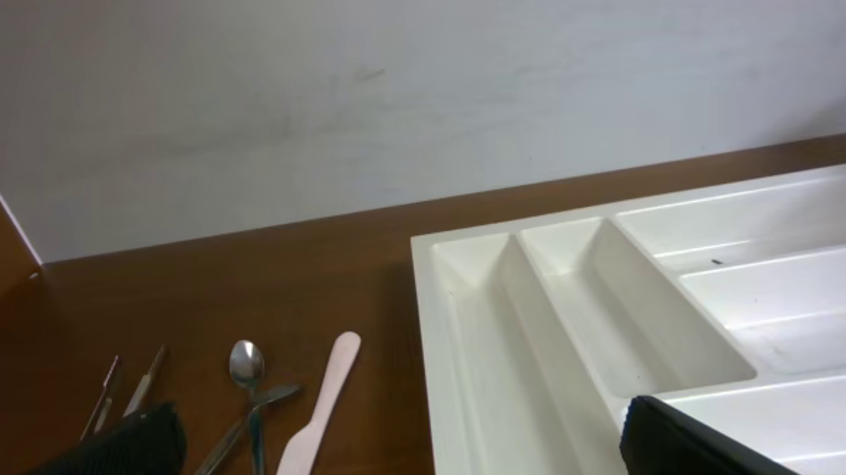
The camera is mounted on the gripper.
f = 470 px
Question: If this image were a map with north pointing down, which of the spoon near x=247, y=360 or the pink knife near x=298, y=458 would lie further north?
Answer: The pink knife.

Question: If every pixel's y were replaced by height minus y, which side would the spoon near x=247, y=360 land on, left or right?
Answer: Left.

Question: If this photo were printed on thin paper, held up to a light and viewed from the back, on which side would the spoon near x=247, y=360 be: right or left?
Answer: Right.

